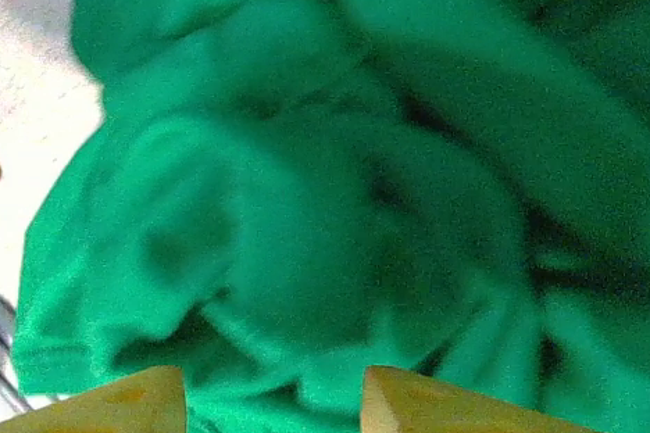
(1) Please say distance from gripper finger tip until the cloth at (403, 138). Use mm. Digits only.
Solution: 57
